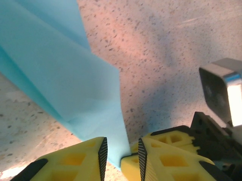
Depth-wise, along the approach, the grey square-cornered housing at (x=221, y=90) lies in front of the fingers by 1 inch.
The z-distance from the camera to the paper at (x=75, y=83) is 4 inches.
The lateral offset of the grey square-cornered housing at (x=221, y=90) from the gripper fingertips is 3 inches to the right.
